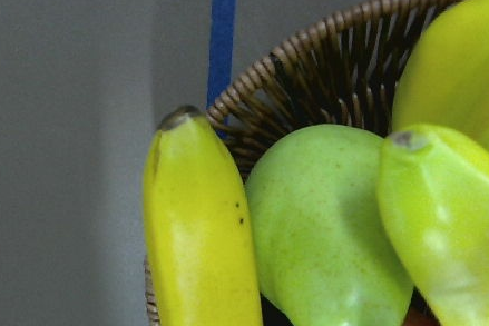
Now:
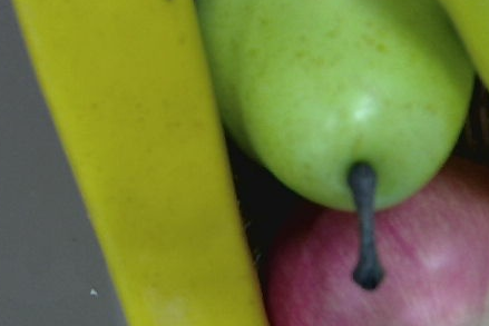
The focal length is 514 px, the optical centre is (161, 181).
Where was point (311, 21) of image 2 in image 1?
[323, 245]
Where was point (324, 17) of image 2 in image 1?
[331, 244]
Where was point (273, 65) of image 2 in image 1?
[299, 266]
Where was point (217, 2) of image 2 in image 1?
[261, 211]
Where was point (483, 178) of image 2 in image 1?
out of view
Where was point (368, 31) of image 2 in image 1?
[355, 258]
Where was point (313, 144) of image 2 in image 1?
[323, 320]
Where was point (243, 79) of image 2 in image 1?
[278, 266]
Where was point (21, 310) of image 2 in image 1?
out of view
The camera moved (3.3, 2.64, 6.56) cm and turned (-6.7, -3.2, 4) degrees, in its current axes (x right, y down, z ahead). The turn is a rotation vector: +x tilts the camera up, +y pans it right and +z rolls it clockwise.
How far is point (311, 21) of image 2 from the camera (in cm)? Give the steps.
In image 1: (323, 245)
Lens distortion: small
With the camera's turn undone = (323, 245) rotated by (6.7, 3.2, -4) degrees = (356, 173)
Disparity in y = 173 - 21 = 152 px
Pixels from centre = 173 - 181 = -8 px
Depth = (focal length * move down - pixels from centre * move ahead) / disparity = (514 * 2.64 - (-8) * 6.56) / 152 = (1356.96 - (-52.48)) / 152 = 1409.44 / 152 = 9.3 cm
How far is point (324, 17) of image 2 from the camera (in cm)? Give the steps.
In image 1: (331, 244)
Lens distortion: small
With the camera's turn undone = (331, 244) rotated by (6.7, 3.2, -4) degrees = (364, 171)
Disparity in y = 171 - 17 = 154 px
Pixels from centre = 171 - 181 = -10 px
Depth = (focal length * move down - pixels from centre * move ahead) / disparity = (514 * 2.64 - (-10) * 6.56) / 154 = (1356.96 - (-65.6)) / 154 = 1422.56 / 154 = 9.2 cm
